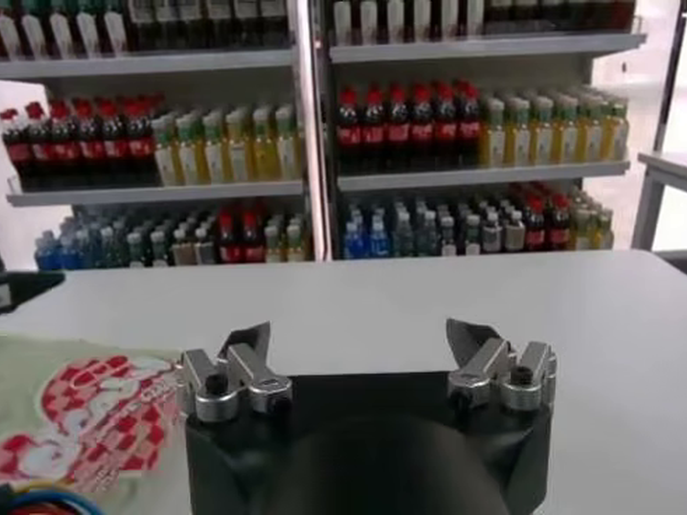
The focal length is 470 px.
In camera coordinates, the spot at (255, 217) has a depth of 1.5 m.
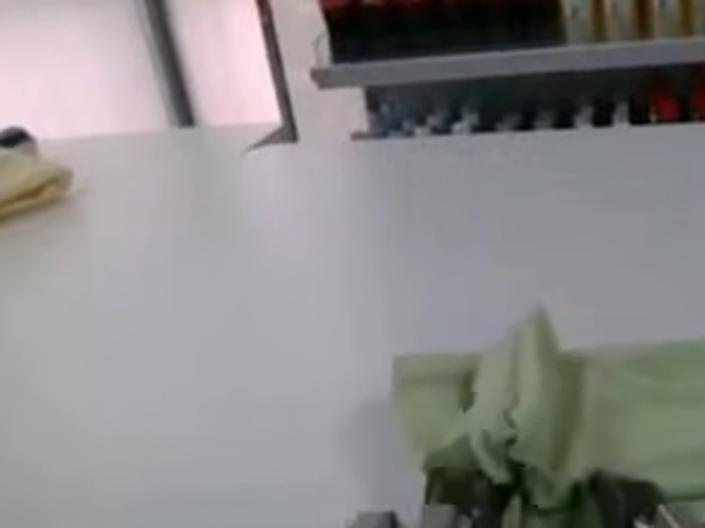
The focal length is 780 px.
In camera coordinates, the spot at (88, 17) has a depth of 2.3 m.
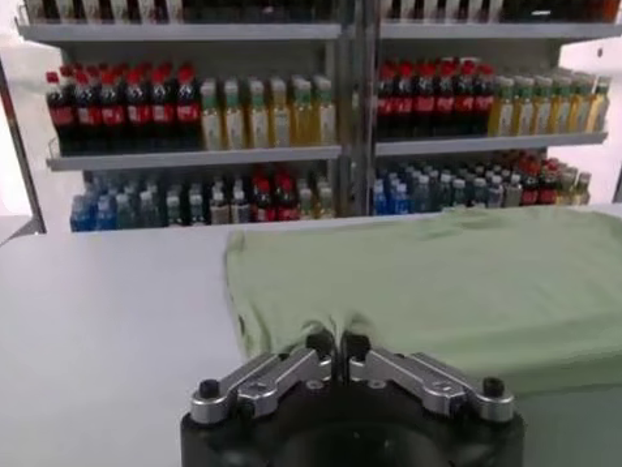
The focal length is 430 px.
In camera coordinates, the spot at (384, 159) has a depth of 1.7 m.
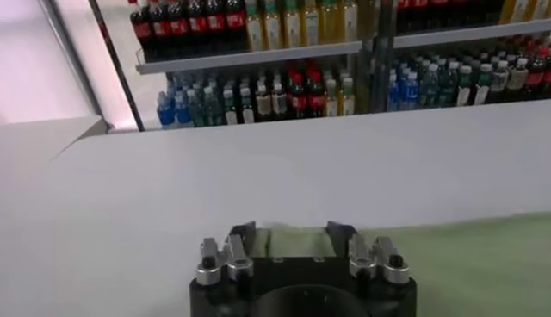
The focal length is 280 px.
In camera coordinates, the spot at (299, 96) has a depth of 1.2 m.
